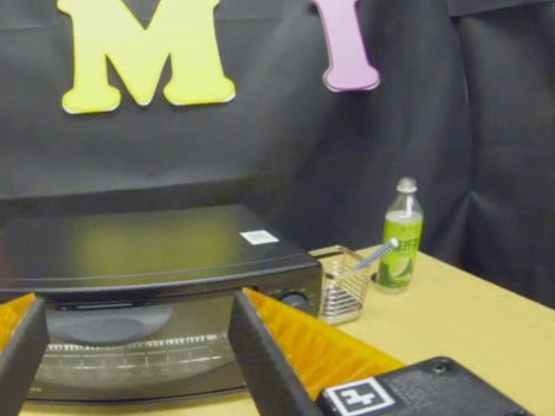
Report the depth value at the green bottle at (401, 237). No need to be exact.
0.56 meters, roughly.
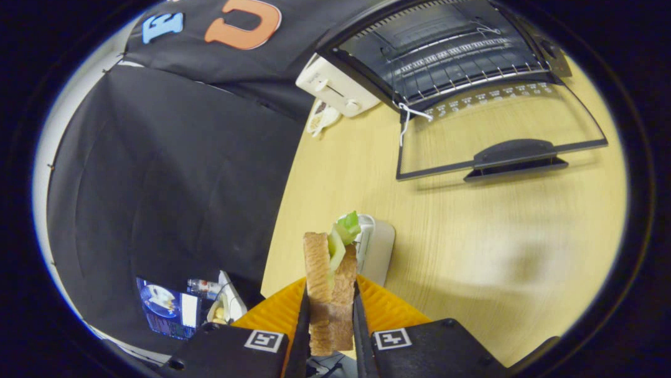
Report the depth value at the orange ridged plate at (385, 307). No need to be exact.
0.09 meters, roughly.
